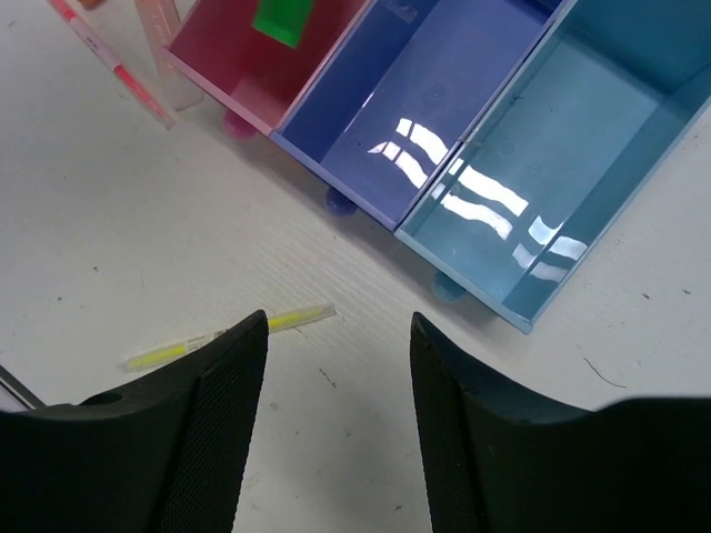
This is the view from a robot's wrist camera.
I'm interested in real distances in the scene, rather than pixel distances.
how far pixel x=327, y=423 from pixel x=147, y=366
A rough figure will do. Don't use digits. Thirteen centimetres
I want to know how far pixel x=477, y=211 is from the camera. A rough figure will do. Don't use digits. Twenty-six centimetres
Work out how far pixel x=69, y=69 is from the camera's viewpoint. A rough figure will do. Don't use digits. Thirty centimetres
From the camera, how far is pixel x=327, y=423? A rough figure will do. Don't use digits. Twenty-eight centimetres
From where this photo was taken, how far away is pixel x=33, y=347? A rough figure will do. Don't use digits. Thirty-one centimetres
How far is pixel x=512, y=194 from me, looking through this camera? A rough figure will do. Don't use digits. Twenty-six centimetres
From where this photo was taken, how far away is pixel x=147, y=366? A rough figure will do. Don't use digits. Twenty-nine centimetres
